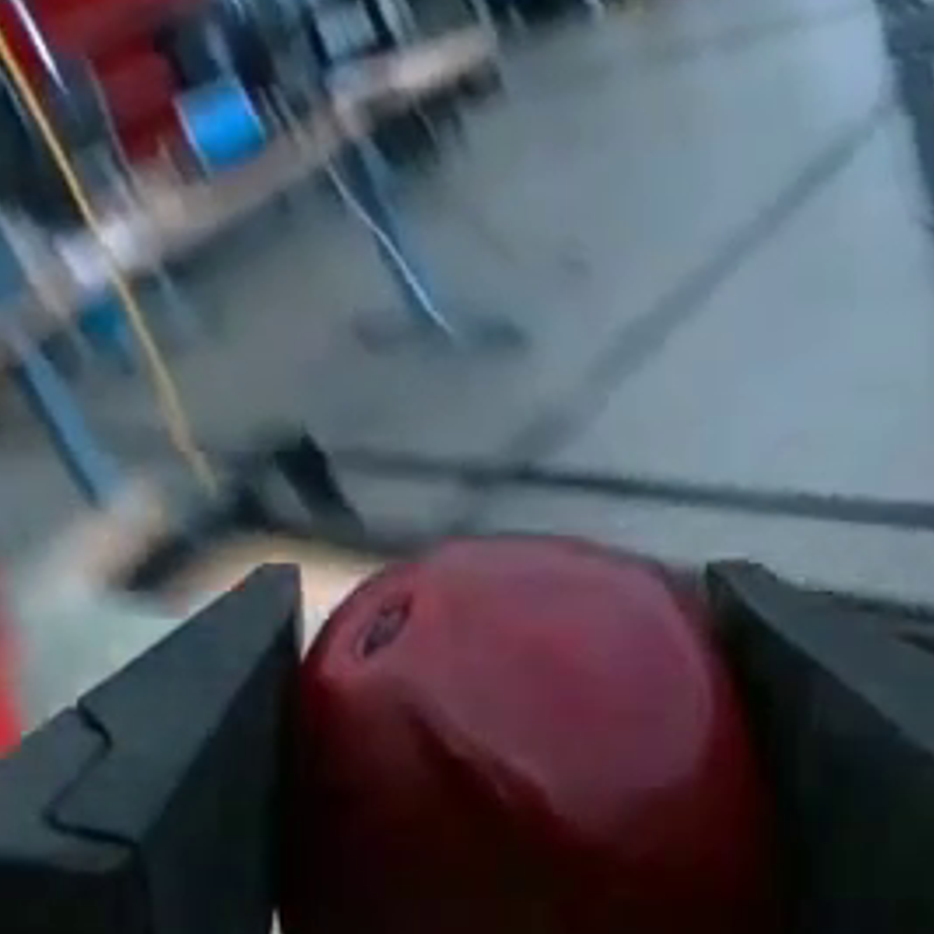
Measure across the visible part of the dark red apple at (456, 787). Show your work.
Real span ≈ 3.7 cm
Opposite edges: (288, 787), (767, 787)
Span in pixels = 767 - 288 = 479 px
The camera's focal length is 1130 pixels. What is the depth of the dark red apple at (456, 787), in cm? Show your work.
Depth = focal length · real span / span in pixels = 1130 · 3.7 / 479 = 8.7 cm
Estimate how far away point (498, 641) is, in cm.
8.8
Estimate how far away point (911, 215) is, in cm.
294.5
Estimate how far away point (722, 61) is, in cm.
491.2
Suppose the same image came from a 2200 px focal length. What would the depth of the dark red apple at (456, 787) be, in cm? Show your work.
Depth = focal length · real span / span in pixels = 2200 · 3.7 / 479 = 17.0 cm
